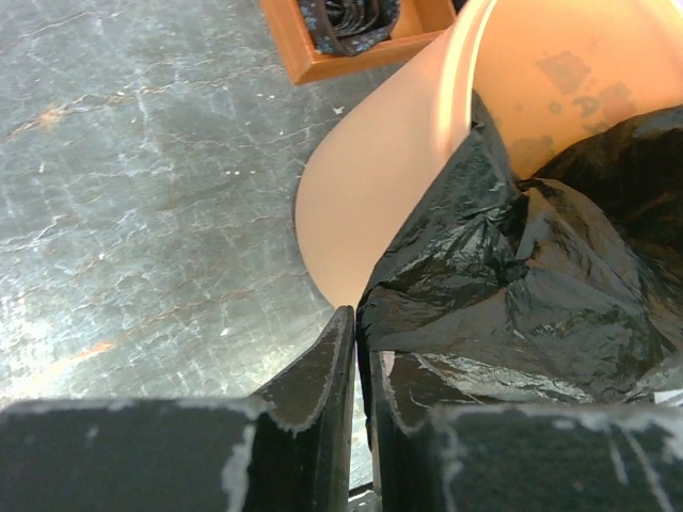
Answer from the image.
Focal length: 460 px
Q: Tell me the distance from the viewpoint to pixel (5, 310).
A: around 315 mm
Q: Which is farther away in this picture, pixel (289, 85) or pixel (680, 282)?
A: pixel (289, 85)
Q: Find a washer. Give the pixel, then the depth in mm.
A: no washer visible
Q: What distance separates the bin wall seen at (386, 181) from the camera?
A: around 245 mm
